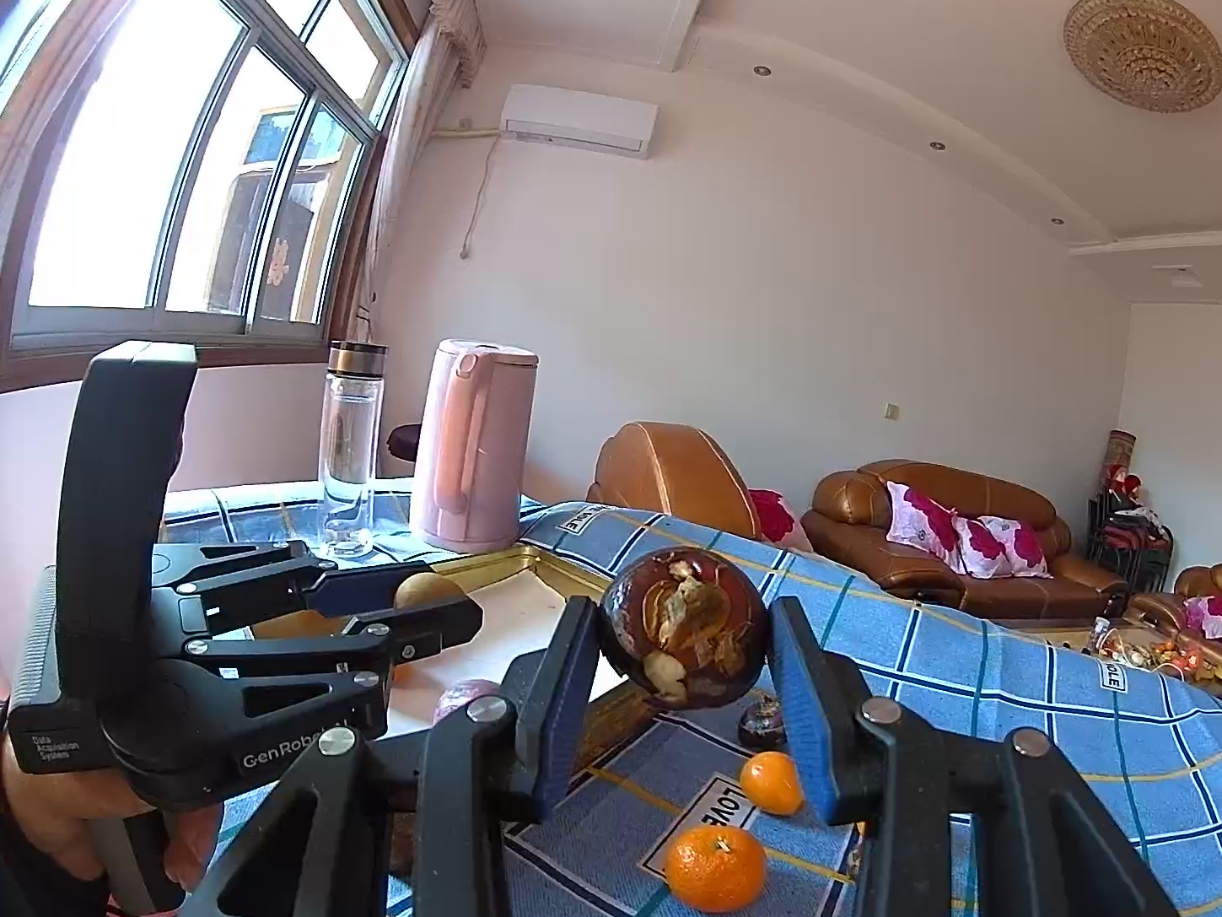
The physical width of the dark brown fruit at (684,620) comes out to 0.039 meters.
